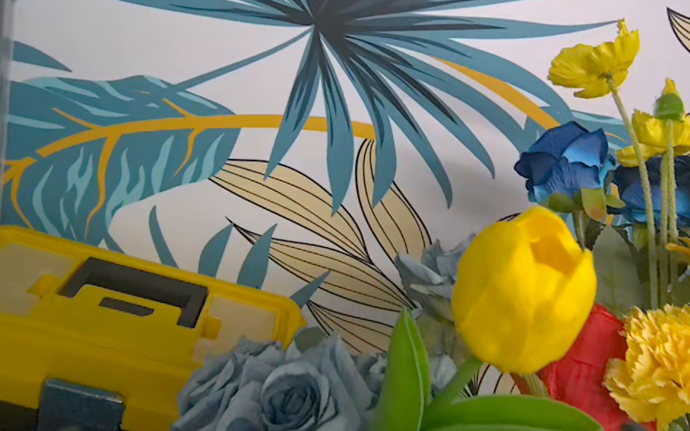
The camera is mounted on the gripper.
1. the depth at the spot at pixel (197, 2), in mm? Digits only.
493
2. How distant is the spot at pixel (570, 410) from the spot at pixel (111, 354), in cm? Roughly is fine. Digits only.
40
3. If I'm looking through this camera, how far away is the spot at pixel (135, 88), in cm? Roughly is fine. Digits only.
53
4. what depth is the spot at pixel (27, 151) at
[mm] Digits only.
552
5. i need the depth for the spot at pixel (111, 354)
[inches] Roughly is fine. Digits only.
18
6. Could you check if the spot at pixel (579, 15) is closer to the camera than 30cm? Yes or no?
No.
